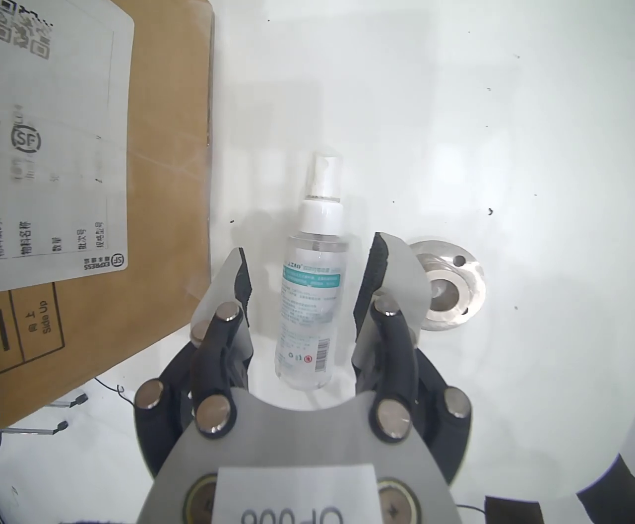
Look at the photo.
depth from camera for the round metal fitting located at <446, 290>
Answer: About 128 mm from the camera.
From this vantage point, how far off is pixel <555, 198>?
Answer: 122 mm or so.
Range to pixel <510, 478>?
Answer: Pixel <510, 478> sits about 150 mm away.
How far from pixel <386, 187> is the round metal fitting located at <446, 290>?
Answer: It's about 70 mm.
how far pixel <392, 64> from pixel <510, 478>
Answer: Straight line: 290 mm.
I want to know how far pixel <402, 230> is from pixel <555, 198>.
Answer: It comes to 85 mm.
